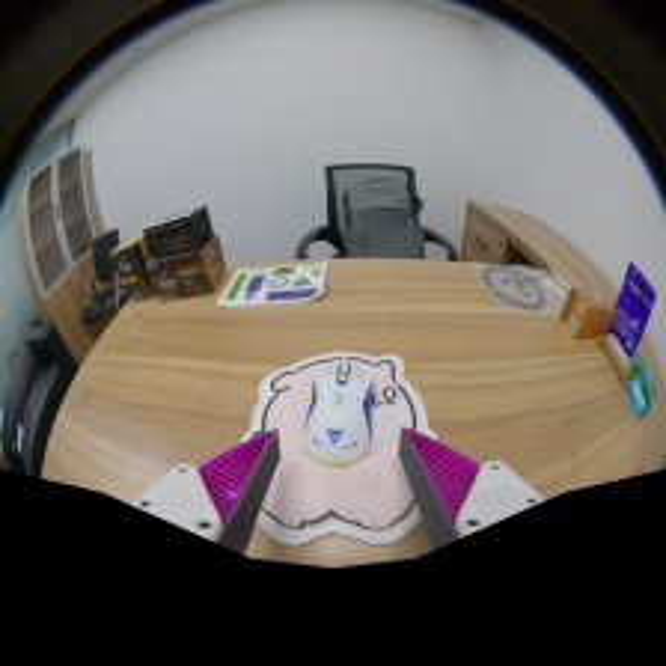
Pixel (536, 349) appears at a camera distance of 12.4 in.
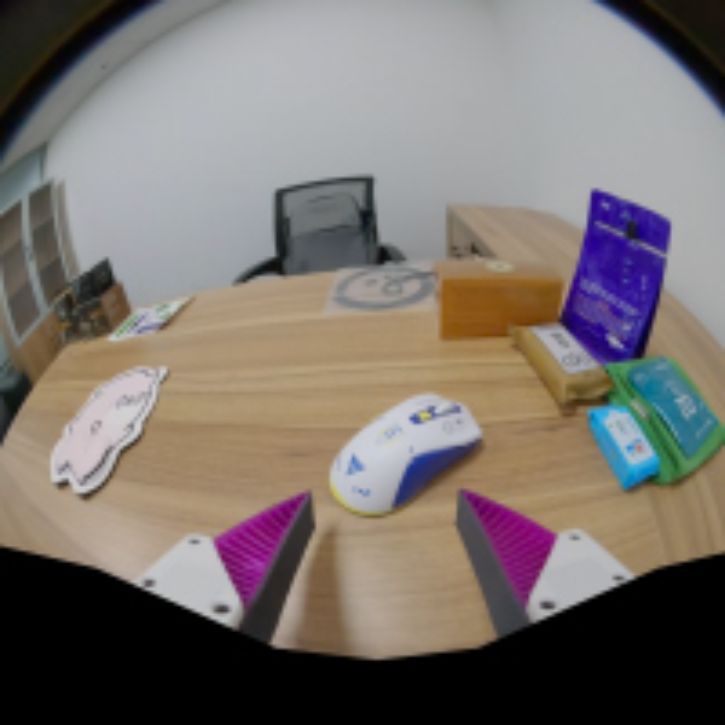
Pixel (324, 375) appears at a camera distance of 13.3 in.
